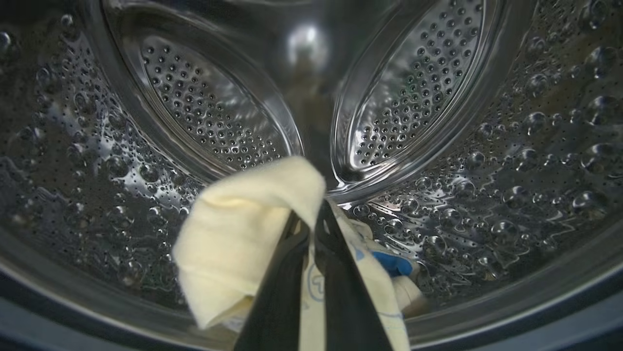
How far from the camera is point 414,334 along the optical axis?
0.553 ft

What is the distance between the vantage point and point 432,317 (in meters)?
0.174

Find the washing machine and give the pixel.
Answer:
[209, 112]

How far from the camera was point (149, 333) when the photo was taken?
0.482 feet

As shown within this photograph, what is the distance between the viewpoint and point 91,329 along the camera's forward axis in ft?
0.415
